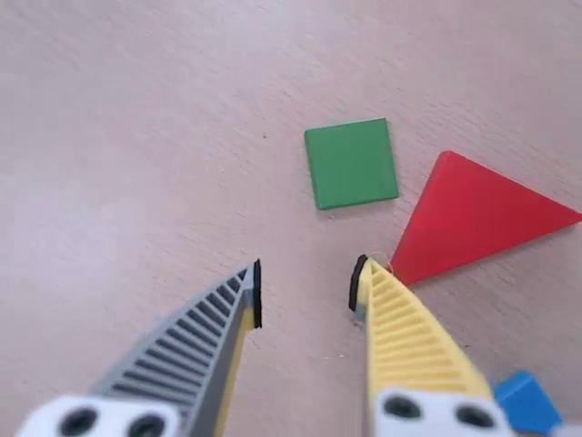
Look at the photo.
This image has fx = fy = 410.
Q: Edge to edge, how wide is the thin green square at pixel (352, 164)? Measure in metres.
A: 0.04 m
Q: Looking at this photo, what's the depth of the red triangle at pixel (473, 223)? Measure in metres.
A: 0.19 m
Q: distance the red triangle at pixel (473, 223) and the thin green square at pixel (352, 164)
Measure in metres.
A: 0.06 m
